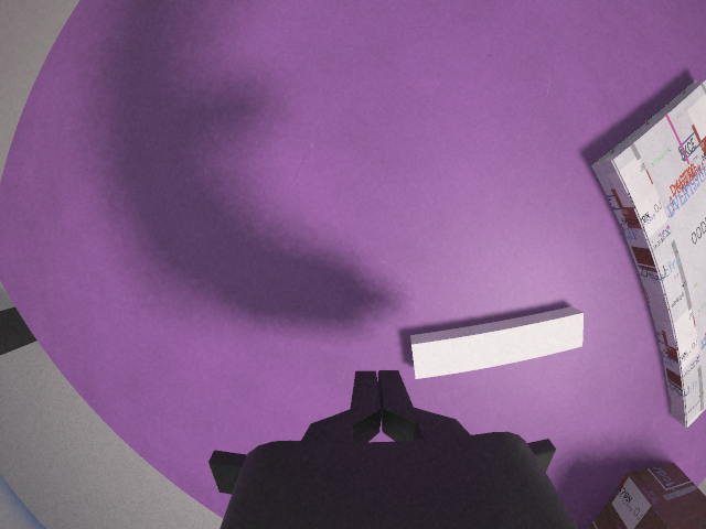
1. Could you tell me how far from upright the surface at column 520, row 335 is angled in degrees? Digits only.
90
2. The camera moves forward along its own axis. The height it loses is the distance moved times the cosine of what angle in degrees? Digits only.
10
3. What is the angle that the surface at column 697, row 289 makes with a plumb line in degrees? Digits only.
90
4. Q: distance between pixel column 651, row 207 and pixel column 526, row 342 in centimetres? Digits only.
10.1
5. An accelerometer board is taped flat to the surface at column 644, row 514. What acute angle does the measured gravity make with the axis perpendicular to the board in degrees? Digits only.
90
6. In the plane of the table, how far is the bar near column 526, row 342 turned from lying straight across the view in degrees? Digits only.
9
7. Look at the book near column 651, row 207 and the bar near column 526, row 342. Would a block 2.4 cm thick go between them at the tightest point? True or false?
True
